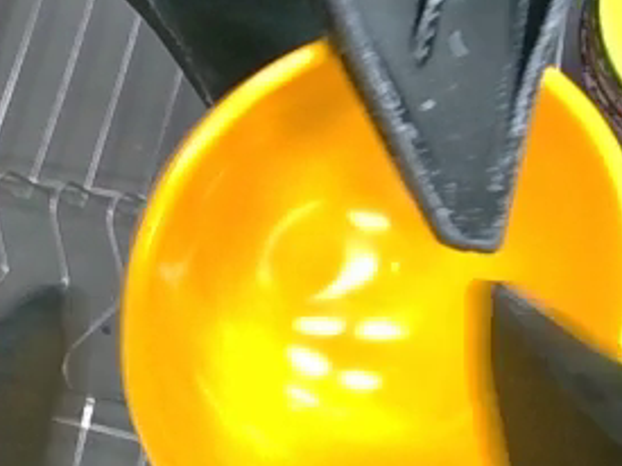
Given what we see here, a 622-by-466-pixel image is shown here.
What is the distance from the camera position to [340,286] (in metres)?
0.20

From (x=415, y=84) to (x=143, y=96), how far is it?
33.7 cm

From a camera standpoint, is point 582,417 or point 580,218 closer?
point 582,417

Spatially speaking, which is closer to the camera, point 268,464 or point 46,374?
point 46,374

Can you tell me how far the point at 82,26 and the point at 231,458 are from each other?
1.177ft

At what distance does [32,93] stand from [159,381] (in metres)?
0.35

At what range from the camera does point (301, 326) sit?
0.20 metres

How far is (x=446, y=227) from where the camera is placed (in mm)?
155

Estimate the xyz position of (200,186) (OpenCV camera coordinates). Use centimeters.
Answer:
(-2.1, -0.9, 16.4)

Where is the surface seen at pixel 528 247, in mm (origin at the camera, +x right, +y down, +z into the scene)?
(48, 3, 198)

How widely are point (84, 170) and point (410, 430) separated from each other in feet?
1.02

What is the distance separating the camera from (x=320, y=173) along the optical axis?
0.635 ft

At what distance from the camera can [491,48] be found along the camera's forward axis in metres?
0.16

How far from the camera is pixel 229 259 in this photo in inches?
7.53

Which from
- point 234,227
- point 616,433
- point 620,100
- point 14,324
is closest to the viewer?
point 616,433

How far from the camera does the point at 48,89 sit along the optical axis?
476 millimetres

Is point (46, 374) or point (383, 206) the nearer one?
point (46, 374)

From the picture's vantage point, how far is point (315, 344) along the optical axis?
0.20 meters

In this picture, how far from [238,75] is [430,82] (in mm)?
74

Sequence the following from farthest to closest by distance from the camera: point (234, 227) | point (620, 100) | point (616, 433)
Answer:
point (620, 100)
point (234, 227)
point (616, 433)

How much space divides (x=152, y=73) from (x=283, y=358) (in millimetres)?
304

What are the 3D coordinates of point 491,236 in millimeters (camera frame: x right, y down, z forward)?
(32, 0, 157)

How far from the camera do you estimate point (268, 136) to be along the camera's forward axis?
0.572 ft
